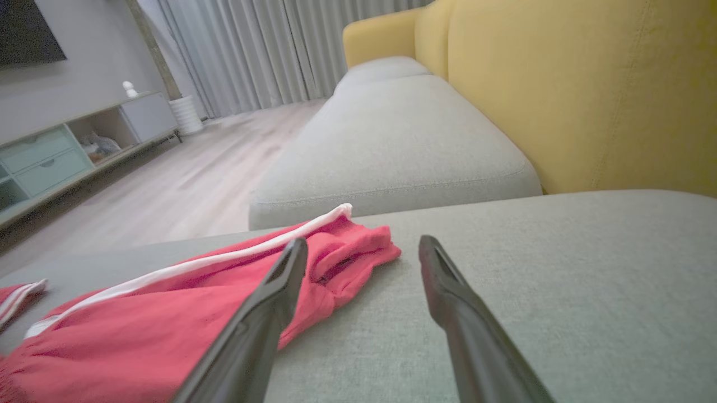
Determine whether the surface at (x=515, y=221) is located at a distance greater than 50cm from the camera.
no
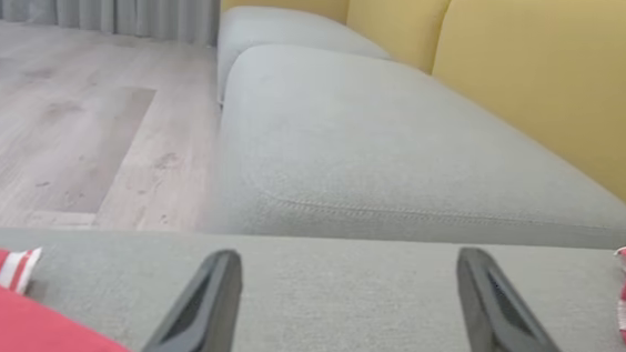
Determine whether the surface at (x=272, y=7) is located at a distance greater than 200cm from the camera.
yes
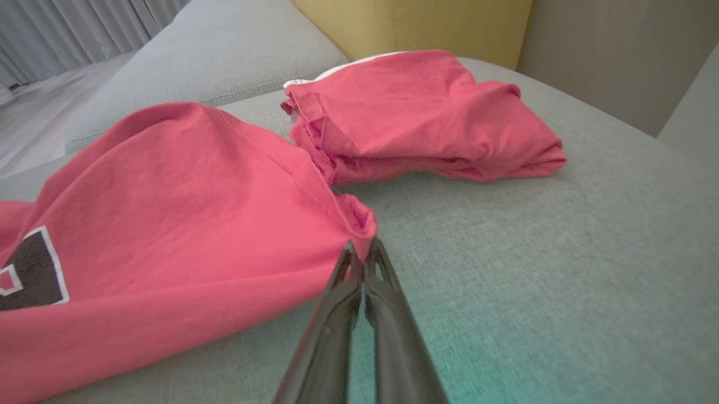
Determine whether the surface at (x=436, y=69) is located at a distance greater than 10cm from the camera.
yes
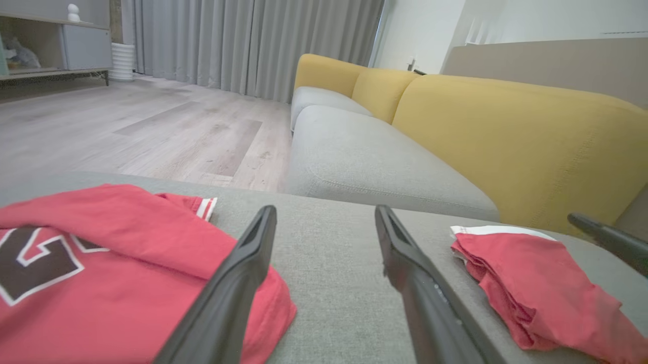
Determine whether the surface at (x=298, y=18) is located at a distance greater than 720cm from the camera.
no
